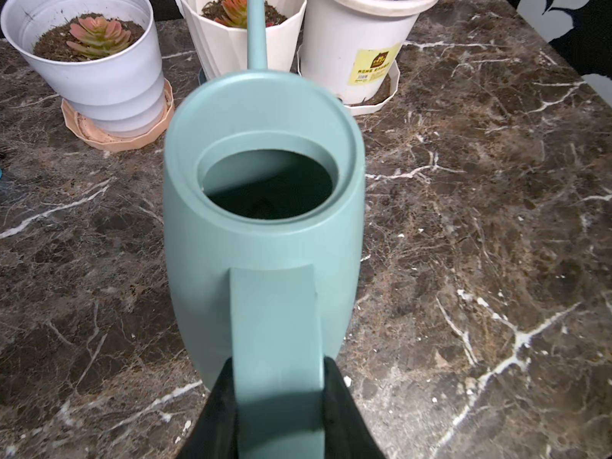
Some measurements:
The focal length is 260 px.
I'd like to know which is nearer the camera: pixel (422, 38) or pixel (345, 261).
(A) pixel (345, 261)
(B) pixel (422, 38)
A
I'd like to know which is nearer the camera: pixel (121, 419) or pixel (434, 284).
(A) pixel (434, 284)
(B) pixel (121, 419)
B
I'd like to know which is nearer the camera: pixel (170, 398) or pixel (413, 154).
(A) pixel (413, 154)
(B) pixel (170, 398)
B
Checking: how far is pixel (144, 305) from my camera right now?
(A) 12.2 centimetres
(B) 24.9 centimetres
B
